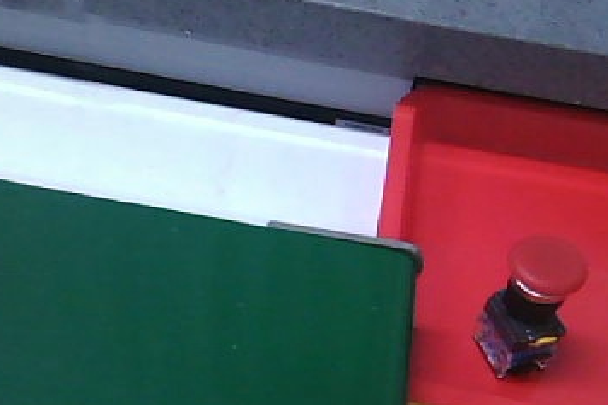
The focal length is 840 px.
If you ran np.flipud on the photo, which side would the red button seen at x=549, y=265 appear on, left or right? Right
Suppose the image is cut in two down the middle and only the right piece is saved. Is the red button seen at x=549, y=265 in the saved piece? Yes
